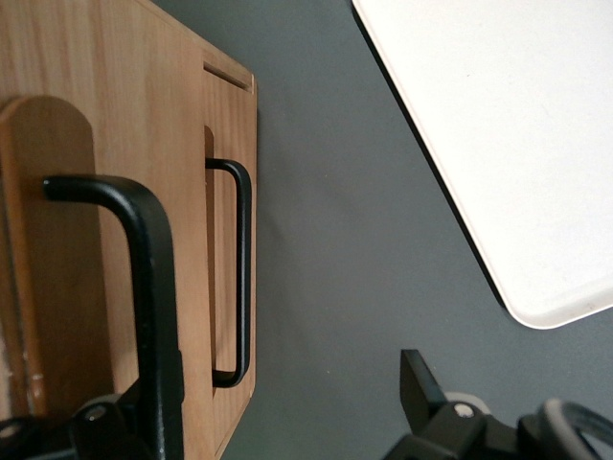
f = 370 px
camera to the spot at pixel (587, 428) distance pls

~9.7 centimetres.

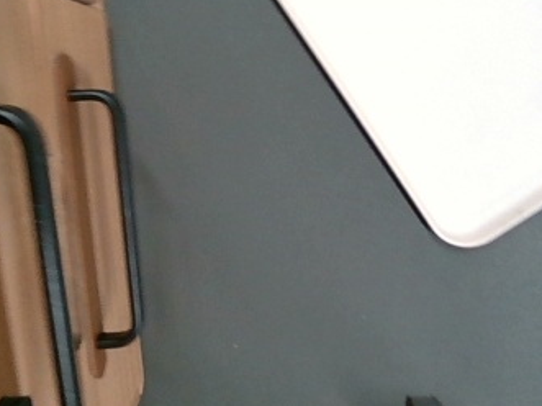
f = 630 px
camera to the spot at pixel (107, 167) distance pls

~45.9 centimetres.

